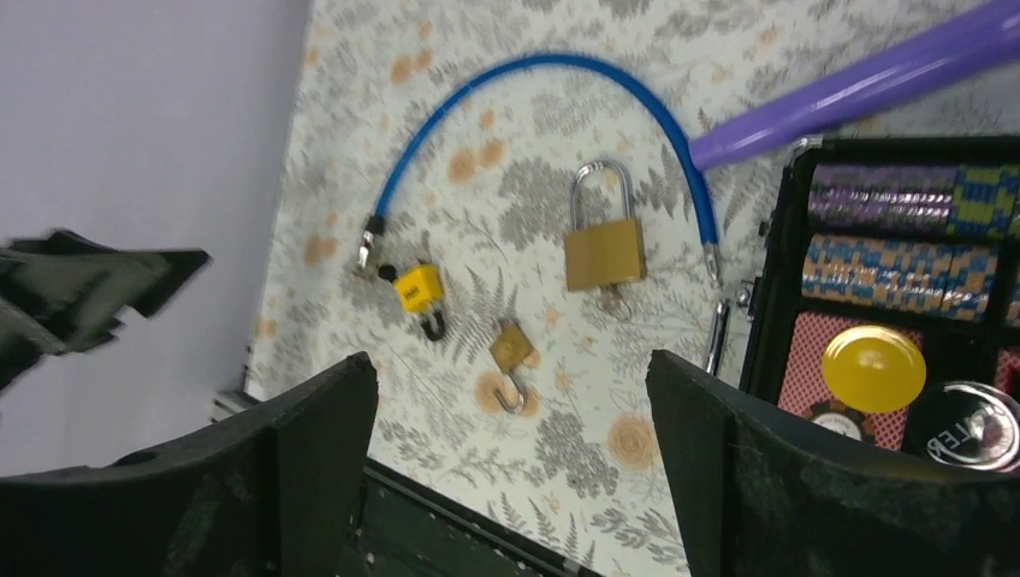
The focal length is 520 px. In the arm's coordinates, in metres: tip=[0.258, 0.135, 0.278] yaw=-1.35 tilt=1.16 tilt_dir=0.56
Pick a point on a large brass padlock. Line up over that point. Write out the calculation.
Large brass padlock: pixel (604, 247)
Spot straight below the gripper: (752, 371)
Error right in the picture: about -0.100 m
Error up in the picture: about 0.101 m
Picture right, in the arm's axes = (cos(yaw), sin(yaw)) = (cos(-1.35), sin(-1.35)) = (0.219, -0.976)
Picture up, in the arm's axes = (-sin(yaw), cos(yaw)) = (0.976, 0.219)
Move = error right * picture right + error up * picture up = -0.100 * (0.219, -0.976) + 0.101 * (0.976, 0.219) = (0.077, 0.120) m
Target = tip + move = (0.258, 0.135) + (0.077, 0.120) = (0.335, 0.255) m
Length of the move = sqrt(0.077^2 + 0.120^2) = 0.143 m
Lined up already (within 0.02 m)? 0.143 >= 0.02, so no
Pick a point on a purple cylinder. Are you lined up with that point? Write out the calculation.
Purple cylinder: pixel (972, 42)
Spot straight below the gripper: (752, 371)
Error right in the picture: about 0.134 m
Error up in the picture: about 0.174 m
Picture right, in the arm's axes = (cos(yaw), sin(yaw)) = (cos(-1.35), sin(-1.35)) = (0.219, -0.976)
Picture up, in the arm's axes = (-sin(yaw), cos(yaw)) = (0.976, 0.219)
Move = error right * picture right + error up * picture up = 0.134 * (0.219, -0.976) + 0.174 * (0.976, 0.219) = (0.199, -0.093) m
Target = tip + move = (0.258, 0.135) + (0.199, -0.093) = (0.457, 0.042) m
Length of the move = sqrt(0.199^2 + (-0.093)^2) = 0.220 m
Lined up (within 0.02 m)? 0.220 >= 0.02, so no
